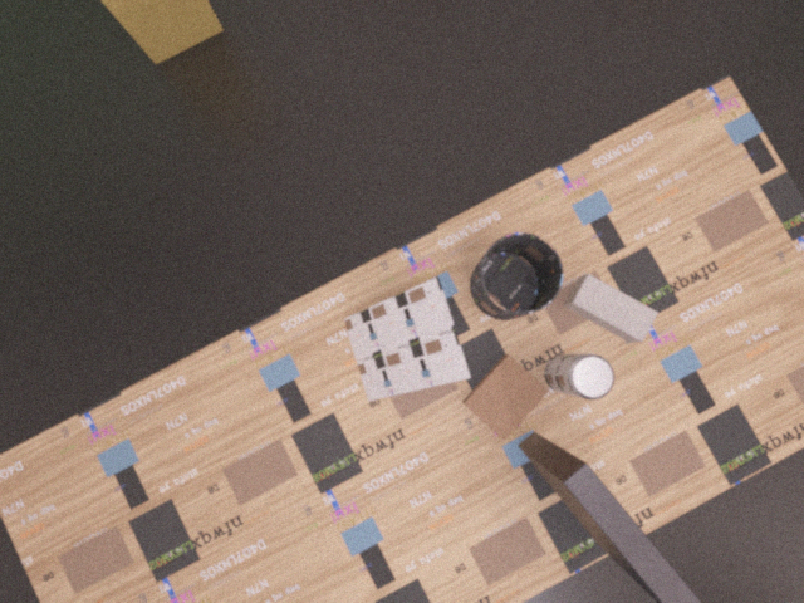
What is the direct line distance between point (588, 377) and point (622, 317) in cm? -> 13.5
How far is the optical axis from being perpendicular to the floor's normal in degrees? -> 85
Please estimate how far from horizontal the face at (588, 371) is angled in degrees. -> 0
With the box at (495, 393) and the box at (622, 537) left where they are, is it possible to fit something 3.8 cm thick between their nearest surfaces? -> nope
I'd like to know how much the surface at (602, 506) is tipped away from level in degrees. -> 0
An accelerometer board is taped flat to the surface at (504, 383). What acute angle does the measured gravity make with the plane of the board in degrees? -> 90
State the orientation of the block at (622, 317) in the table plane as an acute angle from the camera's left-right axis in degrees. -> 30
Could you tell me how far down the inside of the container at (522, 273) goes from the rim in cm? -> 12.4
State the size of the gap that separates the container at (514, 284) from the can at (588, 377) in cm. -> 6.9
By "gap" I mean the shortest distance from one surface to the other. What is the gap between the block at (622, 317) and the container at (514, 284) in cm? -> 3.6
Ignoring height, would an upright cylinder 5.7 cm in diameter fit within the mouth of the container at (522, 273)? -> yep
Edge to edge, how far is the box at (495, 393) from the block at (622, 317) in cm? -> 10.4
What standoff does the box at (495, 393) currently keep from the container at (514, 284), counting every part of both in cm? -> 4.6
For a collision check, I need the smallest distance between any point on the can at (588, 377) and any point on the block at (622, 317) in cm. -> 5.6
